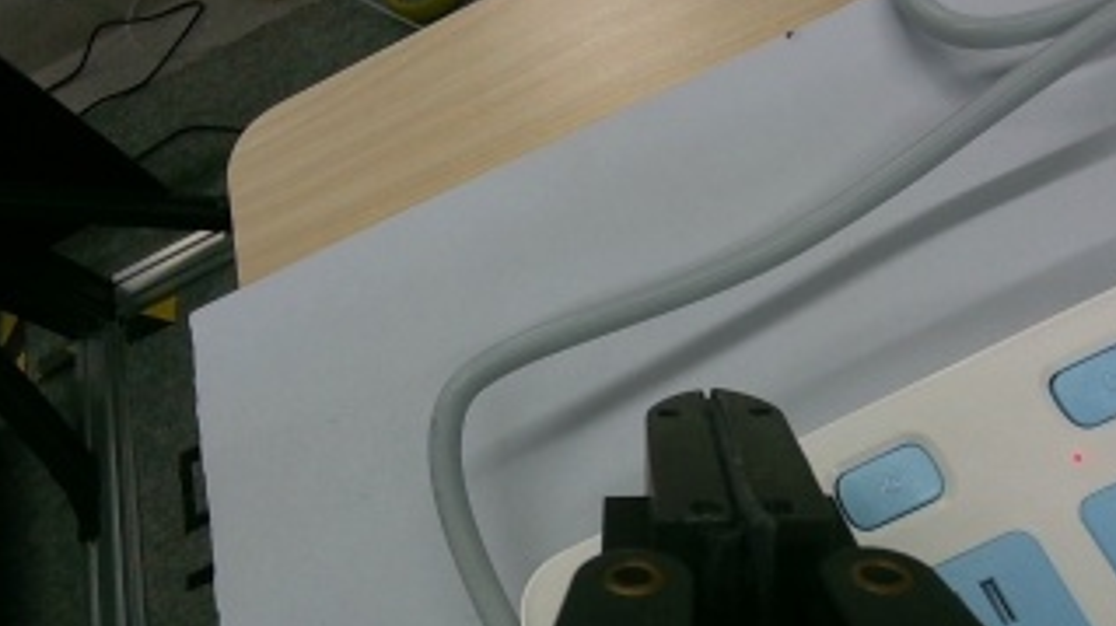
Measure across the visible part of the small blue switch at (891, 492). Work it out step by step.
True size ≈ 1.2 cm
Endpoints: (873, 456), (903, 515)
Size in the image = sqrt((903 - 873)^2 + (515 - 456)^2) = 66 px
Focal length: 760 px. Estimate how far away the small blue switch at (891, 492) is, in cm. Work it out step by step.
Depth = focal length * true size / size in the image = 760 * 1.2 / 66 = 13.8 cm
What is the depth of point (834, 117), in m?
0.199
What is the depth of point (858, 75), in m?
0.202
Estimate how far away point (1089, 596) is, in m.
0.122
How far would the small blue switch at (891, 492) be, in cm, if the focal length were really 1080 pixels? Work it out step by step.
Depth = focal length * true size / size in the image = 1080 * 1.2 / 66 = 19.6 cm
